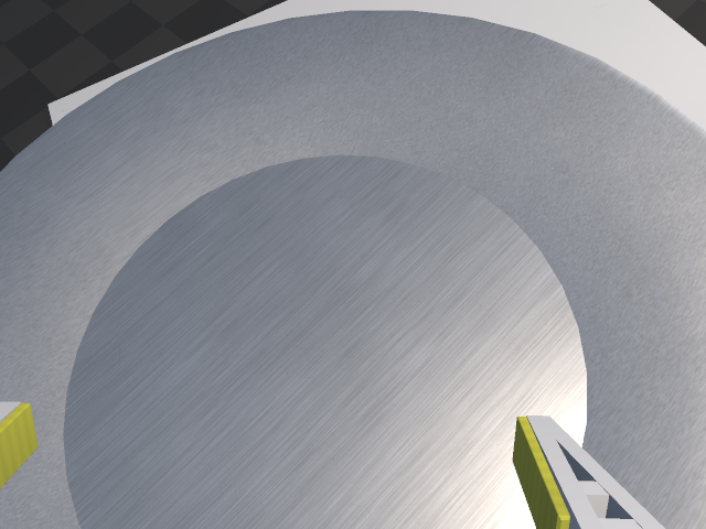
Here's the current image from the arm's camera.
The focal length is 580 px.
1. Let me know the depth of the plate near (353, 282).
17 centimetres.
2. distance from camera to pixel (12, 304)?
18 centimetres.
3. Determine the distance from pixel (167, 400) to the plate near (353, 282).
6 centimetres.
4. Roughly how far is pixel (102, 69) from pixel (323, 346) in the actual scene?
16 centimetres.
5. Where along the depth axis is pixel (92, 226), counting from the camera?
19 centimetres.
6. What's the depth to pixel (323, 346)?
16 centimetres.
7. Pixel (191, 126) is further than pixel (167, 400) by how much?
4 centimetres.
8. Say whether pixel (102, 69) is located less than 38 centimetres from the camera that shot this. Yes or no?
Yes.
